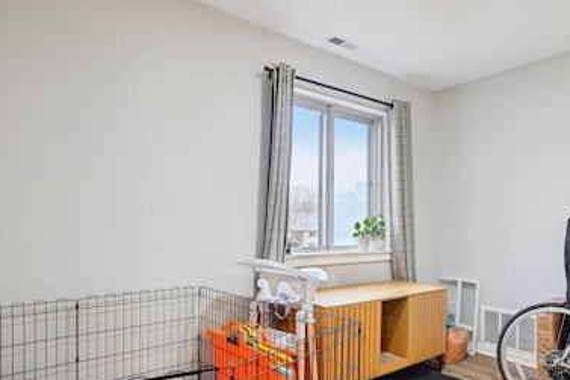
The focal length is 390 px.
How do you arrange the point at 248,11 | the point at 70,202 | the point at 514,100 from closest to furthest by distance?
1. the point at 70,202
2. the point at 248,11
3. the point at 514,100

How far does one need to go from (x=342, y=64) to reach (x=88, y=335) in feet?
8.62

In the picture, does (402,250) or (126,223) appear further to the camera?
(402,250)

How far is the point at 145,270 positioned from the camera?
236 centimetres

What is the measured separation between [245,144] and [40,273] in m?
1.37

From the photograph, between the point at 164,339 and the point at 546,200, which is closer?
the point at 164,339

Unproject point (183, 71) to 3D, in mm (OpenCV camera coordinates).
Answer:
(-594, -707, 2585)

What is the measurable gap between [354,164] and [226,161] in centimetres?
140

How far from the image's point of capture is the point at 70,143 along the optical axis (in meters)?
2.22

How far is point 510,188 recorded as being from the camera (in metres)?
3.23

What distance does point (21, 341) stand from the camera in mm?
2017

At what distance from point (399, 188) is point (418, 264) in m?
0.84

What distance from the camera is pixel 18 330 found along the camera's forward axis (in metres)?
2.02

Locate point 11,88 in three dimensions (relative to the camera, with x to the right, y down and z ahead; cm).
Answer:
(-128, -47, 212)

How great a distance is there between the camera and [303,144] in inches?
131

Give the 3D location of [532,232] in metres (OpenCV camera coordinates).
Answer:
(2.09, 0.36, 3.03)

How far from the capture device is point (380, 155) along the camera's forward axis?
3640 mm

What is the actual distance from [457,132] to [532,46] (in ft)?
3.35

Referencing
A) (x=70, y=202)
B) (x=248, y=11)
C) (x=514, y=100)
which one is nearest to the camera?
(x=70, y=202)

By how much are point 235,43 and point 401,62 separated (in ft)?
4.75

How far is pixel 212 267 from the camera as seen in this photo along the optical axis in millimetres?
2577

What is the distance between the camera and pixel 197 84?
2.62 meters

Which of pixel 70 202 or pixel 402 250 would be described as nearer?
pixel 70 202
